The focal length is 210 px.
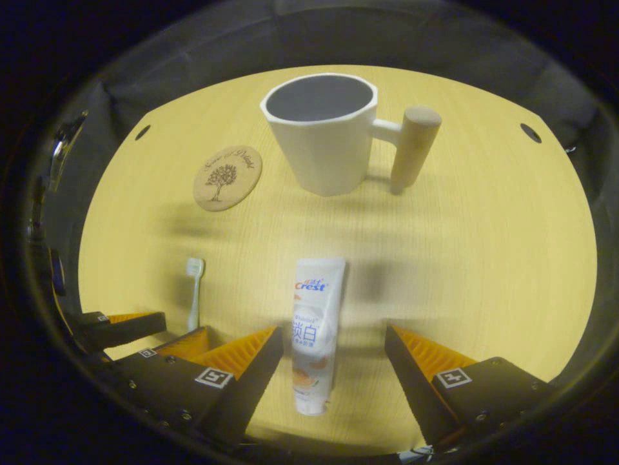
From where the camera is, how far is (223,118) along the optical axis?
25.8 cm

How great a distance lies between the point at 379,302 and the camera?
0.497 ft

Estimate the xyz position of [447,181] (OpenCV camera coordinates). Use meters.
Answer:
(0.134, -0.062, 0.173)

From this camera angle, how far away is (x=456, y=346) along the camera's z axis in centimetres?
12.5

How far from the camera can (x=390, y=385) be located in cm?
12.5

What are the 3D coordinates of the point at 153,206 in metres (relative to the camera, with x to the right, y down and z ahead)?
(-0.210, -0.046, 0.226)

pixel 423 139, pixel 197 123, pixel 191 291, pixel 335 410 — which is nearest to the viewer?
pixel 423 139

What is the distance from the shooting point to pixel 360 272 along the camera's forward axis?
0.16 metres

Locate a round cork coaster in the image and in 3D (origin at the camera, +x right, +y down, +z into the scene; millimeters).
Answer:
(227, 177), at (-90, -70, 213)

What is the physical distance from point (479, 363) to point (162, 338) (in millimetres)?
287

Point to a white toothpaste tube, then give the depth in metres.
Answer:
[313, 326], 0.127 metres

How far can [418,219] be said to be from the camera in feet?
0.55

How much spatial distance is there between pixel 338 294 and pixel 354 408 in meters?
0.13

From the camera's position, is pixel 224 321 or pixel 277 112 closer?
pixel 277 112

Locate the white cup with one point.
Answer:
(322,131)

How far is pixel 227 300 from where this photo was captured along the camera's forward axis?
0.567 feet

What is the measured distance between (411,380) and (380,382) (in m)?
0.07

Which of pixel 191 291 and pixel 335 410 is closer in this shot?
pixel 335 410

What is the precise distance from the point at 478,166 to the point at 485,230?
3.42 inches

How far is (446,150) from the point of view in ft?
0.60
